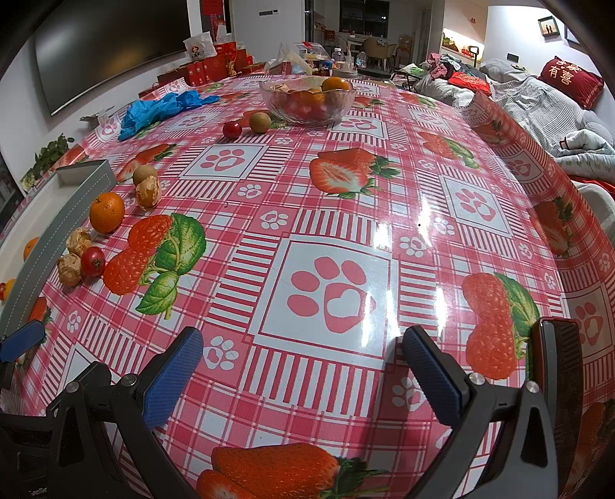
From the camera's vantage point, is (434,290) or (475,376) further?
(434,290)

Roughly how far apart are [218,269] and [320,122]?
224mm

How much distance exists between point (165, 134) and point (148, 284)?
27.9 cm

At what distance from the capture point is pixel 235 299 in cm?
12.6

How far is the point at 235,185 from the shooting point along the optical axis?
186mm

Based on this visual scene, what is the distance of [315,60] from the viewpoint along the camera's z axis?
2.630 ft

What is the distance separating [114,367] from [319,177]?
20.6 centimetres

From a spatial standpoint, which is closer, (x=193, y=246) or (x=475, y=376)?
(x=475, y=376)

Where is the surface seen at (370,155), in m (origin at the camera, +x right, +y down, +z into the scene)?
(0.070, -0.108, 0.213)

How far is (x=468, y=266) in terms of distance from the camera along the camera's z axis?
0.446ft

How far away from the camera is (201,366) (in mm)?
104

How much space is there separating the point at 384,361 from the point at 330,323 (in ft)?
0.112

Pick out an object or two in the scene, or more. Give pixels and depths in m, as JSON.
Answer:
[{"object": "table", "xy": [384, 200], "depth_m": 0.173}]

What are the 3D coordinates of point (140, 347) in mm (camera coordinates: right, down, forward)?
(-93, 49, 107)

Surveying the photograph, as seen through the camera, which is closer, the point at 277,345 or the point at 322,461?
the point at 322,461

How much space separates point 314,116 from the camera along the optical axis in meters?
0.247

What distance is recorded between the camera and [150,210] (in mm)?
175

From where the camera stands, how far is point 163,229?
0.522 ft
